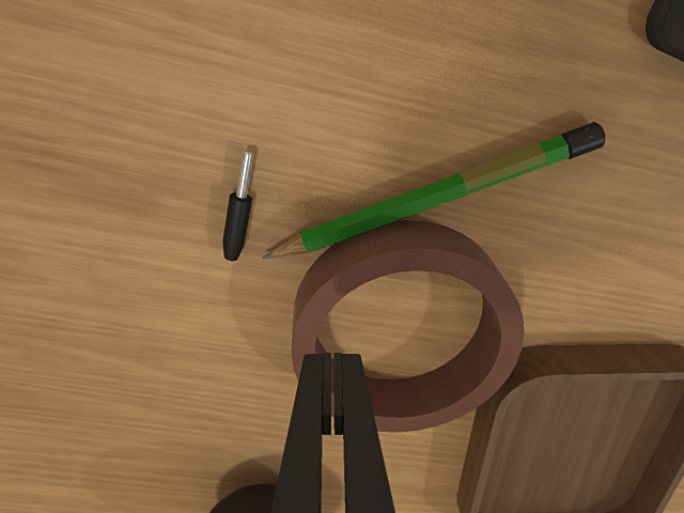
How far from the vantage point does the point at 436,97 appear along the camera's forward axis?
0.558 ft

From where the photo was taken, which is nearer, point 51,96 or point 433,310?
point 51,96

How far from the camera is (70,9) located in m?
0.150

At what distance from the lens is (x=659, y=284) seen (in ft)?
0.707

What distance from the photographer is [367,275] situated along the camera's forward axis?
176mm

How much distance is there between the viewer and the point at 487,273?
0.178 meters

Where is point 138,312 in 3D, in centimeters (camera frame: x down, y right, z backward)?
(2.4, -8.8, -20.7)

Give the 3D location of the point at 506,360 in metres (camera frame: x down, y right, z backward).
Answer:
(0.043, 0.068, -0.200)

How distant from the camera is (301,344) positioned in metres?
0.190

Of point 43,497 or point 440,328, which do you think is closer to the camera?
point 440,328

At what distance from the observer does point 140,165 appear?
176mm

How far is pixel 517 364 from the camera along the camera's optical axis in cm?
22.2

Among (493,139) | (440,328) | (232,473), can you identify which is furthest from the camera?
(232,473)

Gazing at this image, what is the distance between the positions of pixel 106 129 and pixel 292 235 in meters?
0.077

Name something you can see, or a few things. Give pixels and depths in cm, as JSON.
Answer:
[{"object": "plug", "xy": [238, 212], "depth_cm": 17.8}, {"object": "tray", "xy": [579, 433], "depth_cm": 25.6}, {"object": "pencil", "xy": [446, 190], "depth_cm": 17.7}]

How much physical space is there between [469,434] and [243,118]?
0.648 ft

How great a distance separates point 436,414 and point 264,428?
0.294 feet

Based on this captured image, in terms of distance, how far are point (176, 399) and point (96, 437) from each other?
0.050 metres
